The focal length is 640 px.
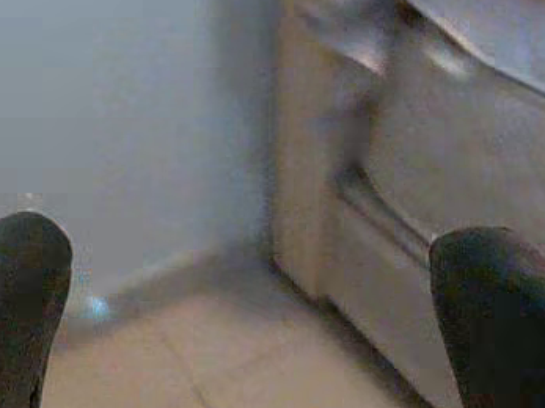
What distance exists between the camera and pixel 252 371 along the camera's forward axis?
96.5 cm

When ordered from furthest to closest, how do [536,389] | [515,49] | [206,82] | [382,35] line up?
[206,82]
[382,35]
[515,49]
[536,389]

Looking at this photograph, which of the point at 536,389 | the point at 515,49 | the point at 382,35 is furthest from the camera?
the point at 382,35

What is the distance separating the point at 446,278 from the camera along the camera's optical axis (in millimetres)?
100

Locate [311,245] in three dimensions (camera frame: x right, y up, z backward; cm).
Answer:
(5.5, -6.2, -96.9)

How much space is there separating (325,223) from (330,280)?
10.8 cm

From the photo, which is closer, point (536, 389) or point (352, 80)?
point (536, 389)

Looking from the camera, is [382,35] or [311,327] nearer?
[382,35]

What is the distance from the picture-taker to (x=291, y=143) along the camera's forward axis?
895 mm

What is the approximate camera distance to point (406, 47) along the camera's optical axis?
697 mm

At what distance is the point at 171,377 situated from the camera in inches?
37.89

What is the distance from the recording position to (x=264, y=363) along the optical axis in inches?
38.37

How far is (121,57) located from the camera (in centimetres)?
81.8

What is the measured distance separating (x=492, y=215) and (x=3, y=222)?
2.096ft

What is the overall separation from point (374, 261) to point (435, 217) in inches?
5.61

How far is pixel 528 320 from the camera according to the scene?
0.255 feet

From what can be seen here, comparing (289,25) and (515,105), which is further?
(289,25)

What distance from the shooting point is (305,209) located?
3.085ft

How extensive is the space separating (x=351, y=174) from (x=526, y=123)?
283 millimetres

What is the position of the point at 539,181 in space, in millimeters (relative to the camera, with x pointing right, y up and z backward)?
(241, 21, -618)

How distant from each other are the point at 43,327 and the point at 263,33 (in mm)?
857

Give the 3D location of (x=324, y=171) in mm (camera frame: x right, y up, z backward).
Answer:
(66, 42, -869)

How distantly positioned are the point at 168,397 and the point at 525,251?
906mm
